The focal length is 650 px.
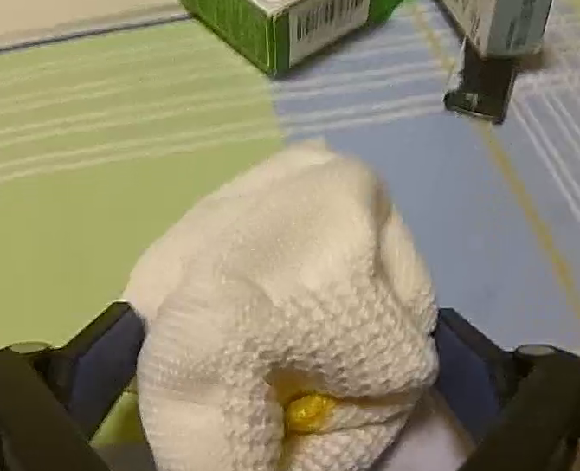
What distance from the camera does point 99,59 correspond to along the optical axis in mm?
237

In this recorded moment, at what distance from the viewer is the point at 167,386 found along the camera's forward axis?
0.116 m

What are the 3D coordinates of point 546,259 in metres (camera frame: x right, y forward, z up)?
(0.077, 0.185, -0.008)

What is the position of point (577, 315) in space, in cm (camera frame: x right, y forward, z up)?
(8.3, 17.4, -2.5)

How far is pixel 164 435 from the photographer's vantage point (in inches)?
4.56

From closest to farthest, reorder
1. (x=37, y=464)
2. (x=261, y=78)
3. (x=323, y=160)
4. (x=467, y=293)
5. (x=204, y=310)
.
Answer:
(x=37, y=464)
(x=204, y=310)
(x=323, y=160)
(x=467, y=293)
(x=261, y=78)

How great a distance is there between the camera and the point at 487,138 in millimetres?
212

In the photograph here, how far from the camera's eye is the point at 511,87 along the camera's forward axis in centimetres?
22.0

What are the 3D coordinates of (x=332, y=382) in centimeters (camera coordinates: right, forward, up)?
(0.8, 12.3, -2.8)

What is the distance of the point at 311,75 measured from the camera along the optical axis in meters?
0.231

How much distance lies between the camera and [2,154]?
21.1 cm

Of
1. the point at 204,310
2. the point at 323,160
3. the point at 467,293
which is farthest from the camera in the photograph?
the point at 467,293

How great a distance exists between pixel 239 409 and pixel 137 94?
145mm

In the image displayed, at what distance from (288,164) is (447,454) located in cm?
8.2

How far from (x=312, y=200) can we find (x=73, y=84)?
0.455 feet

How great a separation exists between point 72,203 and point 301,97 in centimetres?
8.7

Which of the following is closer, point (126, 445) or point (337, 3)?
point (126, 445)

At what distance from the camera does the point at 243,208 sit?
0.133 m

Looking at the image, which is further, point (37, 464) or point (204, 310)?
point (204, 310)

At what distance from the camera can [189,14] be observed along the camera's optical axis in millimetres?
250

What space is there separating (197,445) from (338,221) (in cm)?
5.1

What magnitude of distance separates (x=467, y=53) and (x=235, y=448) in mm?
170

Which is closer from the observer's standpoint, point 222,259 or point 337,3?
point 222,259
